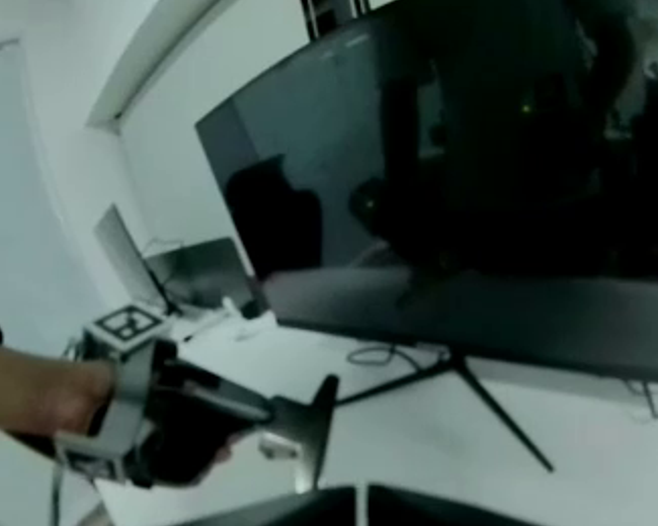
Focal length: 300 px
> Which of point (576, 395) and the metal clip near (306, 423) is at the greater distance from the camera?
Point (576, 395)
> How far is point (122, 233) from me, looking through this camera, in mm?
885 millimeters
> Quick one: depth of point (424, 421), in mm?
360 millimeters
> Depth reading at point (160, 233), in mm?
1551 millimeters
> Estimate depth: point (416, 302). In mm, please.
345 millimeters
